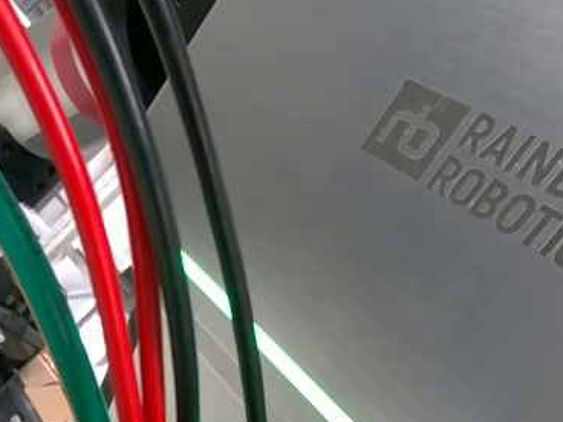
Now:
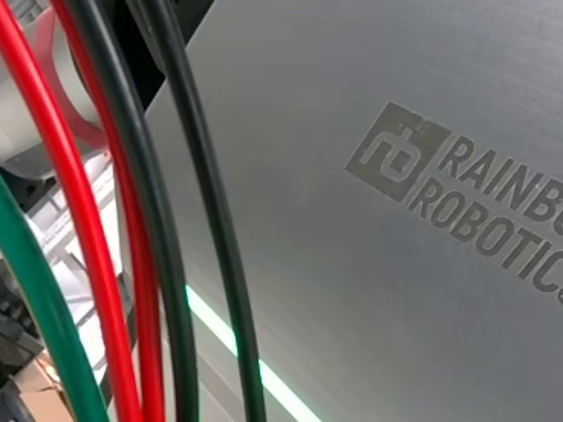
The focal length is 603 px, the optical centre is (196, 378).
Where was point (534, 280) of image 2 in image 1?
[556, 257]
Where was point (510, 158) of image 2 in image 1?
[532, 134]
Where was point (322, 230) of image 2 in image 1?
[336, 210]
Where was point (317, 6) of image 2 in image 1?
out of view
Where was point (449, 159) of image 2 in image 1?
[468, 136]
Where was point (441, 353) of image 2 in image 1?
[458, 333]
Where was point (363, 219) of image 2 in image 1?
[379, 198]
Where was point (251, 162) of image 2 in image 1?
[265, 143]
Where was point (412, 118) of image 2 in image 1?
[430, 95]
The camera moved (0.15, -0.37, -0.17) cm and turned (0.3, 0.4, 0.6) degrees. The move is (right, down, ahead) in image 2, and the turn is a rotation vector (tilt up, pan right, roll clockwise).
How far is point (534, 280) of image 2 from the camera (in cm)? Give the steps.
Same point in image 1: (556, 257)
Lens distortion: small
With the camera's turn undone = (556, 257) rotated by (-0.3, -0.4, -0.6) degrees = (549, 257)
Parallax in y = 257 - 280 = -23 px
Pixels from centre = 257 - 378 = -121 px
Depth = (focal length * move down - pixels from centre * move ahead) / parallax = (603 * (-0.37) - (-121) * (-0.17)) / (-23) = (-223.11 - 20.57) / (-23) = -243.68 / (-23) = 10.6 cm
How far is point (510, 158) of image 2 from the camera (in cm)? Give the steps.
Same point in image 1: (532, 134)
Lens distortion: small
With the camera's turn undone = (532, 134) rotated by (-0.3, -0.4, -0.6) degrees = (523, 135)
Parallax in y = 135 - 158 = -23 px
Pixels from centre = 135 - 378 = -243 px
Depth = (focal length * move down - pixels from centre * move ahead) / parallax = (603 * (-0.37) - (-243) * (-0.17)) / (-23) = (-223.11 - 41.31) / (-23) = -264.42 / (-23) = 11.5 cm
